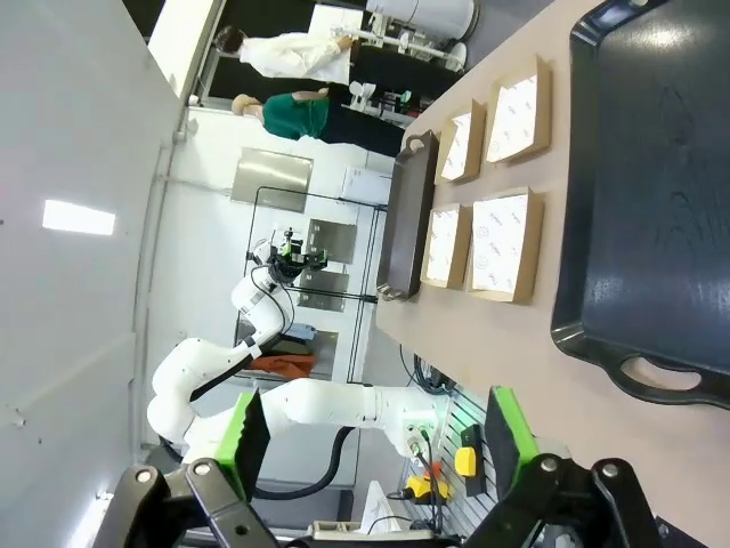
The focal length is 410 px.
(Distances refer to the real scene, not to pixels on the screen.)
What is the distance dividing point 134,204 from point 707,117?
390.2 centimetres

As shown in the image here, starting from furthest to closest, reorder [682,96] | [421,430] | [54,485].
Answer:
[54,485]
[421,430]
[682,96]

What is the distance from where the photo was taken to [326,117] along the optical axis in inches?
109.56

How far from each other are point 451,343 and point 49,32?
2382 millimetres

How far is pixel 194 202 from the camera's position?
159.01 inches

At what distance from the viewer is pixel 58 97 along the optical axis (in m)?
1.728

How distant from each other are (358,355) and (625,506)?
4.332 meters

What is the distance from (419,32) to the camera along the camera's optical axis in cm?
315.0

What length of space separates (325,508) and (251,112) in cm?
413.3

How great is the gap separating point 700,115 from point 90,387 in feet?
11.714

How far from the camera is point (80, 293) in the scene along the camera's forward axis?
2463 mm

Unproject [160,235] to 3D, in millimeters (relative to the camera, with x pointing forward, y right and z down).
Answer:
(3944, -2139, -495)

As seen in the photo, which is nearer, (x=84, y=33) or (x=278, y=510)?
(x=84, y=33)

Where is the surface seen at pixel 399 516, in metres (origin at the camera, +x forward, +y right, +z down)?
(0.981, 0.089, 0.617)

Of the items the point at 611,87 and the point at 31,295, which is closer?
the point at 611,87

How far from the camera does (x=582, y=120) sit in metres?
0.388

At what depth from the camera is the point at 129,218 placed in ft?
10.614

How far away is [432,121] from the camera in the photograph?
0.939m

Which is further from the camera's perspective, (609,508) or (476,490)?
(476,490)

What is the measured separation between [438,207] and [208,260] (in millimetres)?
3719

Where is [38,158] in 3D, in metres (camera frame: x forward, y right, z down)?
(1.683, -1.785, -0.682)

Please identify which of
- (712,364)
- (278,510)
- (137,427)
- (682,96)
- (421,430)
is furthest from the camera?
(278,510)

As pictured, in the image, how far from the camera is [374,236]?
4.416m
